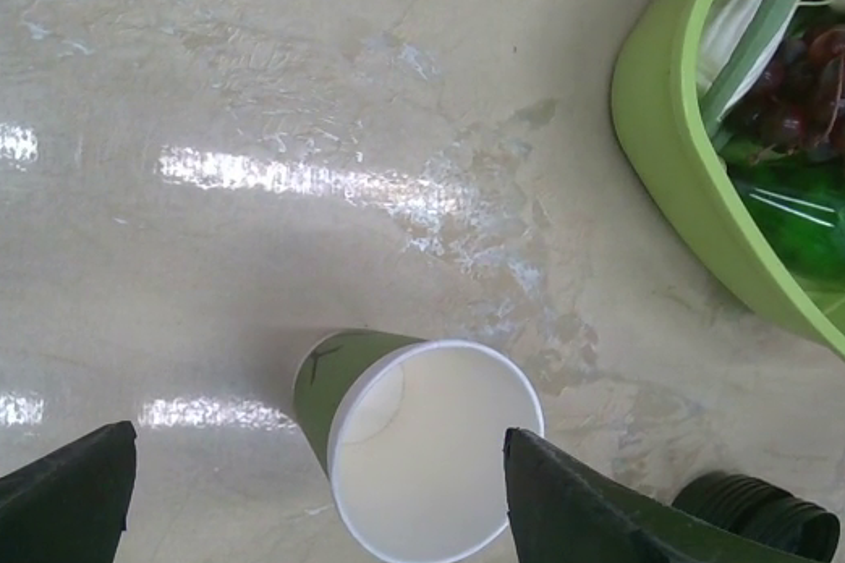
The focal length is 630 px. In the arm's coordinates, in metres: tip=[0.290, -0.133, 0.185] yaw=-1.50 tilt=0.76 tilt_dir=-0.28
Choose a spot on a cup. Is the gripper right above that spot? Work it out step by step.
Cup: pixel (403, 418)
Going straight down, the gripper lands at: (219, 337)
Error right in the picture ≈ 0.095 m
Error up in the picture ≈ -0.046 m
Picture right, in the arm's axes = (cos(yaw), sin(yaw)) = (cos(-1.50), sin(-1.50)) = (0.071, -0.997)
Picture up, in the arm's axes = (-sin(yaw), cos(yaw)) = (0.997, 0.071)
Move = error right × picture right + error up × picture up = 0.095 × (0.071, -0.997) + (-0.046) × (0.997, 0.071) = (-0.039, -0.098) m
Goal = tip + move = (0.290, -0.133) + (-0.039, -0.098) = (0.251, -0.231) m
Length of the move = √((-0.039)² + (-0.098)²) = 0.105 m
Lined up (within 0.02 m)? 0.105 ≥ 0.02, so no
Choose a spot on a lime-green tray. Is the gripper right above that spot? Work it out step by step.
Lime-green tray: pixel (667, 146)
Going straight down, the gripper lands at: (219, 337)
Error right in the picture ≈ 0.214 m
Error up in the picture ≈ 0.097 m
Picture right, in the arm's axes = (cos(yaw), sin(yaw)) = (cos(-1.50), sin(-1.50)) = (0.071, -0.997)
Picture up, in the arm's axes = (-sin(yaw), cos(yaw)) = (0.997, 0.071)
Move = error right × picture right + error up × picture up = 0.214 × (0.071, -0.997) + 0.097 × (0.997, 0.071) = (0.112, -0.206) m
Goal = tip + move = (0.290, -0.133) + (0.112, -0.206) = (0.402, -0.339) m
Length of the move = √(0.112² + (-0.206)²) = 0.234 m
Lined up (within 0.02 m)? 0.234 ≥ 0.02, so no
